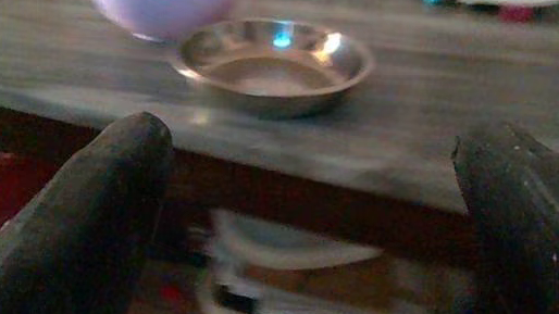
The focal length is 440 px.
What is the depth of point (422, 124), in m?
0.30
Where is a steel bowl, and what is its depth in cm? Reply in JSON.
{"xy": [272, 68], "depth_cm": 34.6}
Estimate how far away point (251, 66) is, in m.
0.34
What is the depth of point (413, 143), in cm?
27.9
